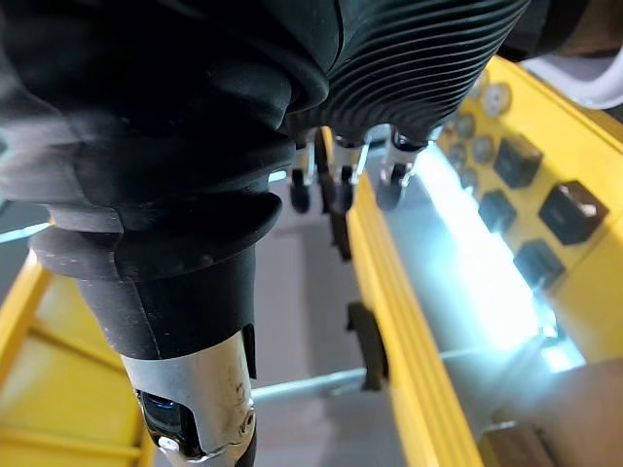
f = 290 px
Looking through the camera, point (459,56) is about 9.3 cm away.
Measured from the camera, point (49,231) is 6.4 cm away.
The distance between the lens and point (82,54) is 4.3 cm.
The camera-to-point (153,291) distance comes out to 6.8 cm.
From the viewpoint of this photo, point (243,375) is 9.7 cm away.
